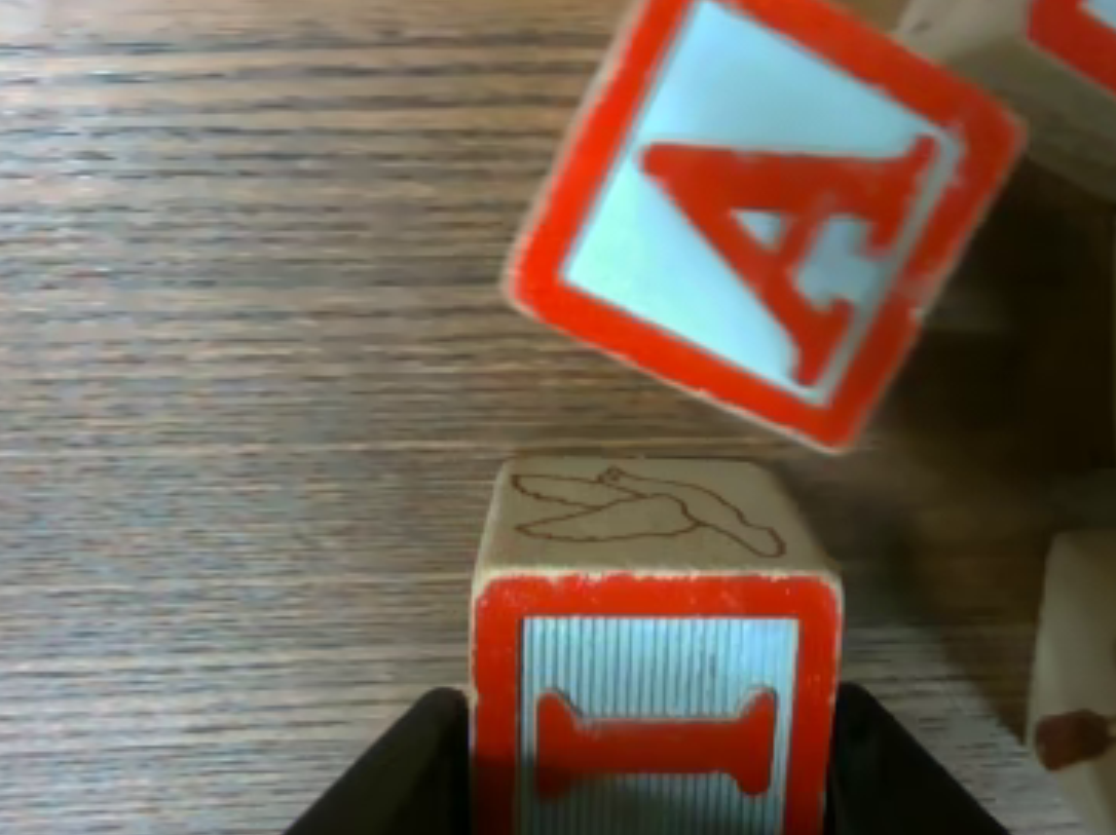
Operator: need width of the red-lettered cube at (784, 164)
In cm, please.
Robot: about 2.9 centimeters
